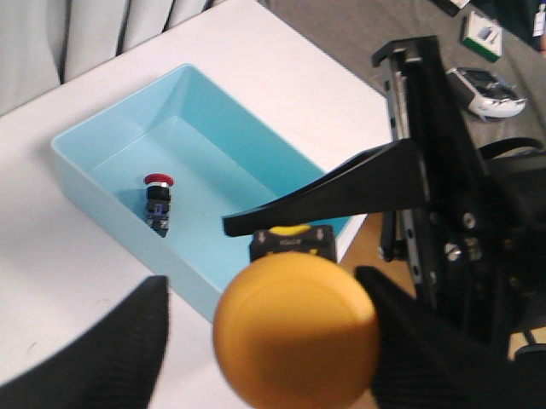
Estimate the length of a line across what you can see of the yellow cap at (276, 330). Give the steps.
True size ≈ 3.7 cm
Endpoints: (213, 330), (378, 330)
Size in the image = 378 - 213 = 165 px
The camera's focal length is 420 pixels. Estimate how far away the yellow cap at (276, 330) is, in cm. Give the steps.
Distance = focal length × true size / size in the image = 420 × 3.7 / 165 = 9.4 cm
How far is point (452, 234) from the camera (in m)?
0.159
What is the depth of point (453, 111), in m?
0.151
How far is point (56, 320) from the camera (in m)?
0.450
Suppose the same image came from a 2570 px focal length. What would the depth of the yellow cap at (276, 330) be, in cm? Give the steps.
Distance = focal length × true size / size in the image = 2570 × 3.7 / 165 = 57.6 cm
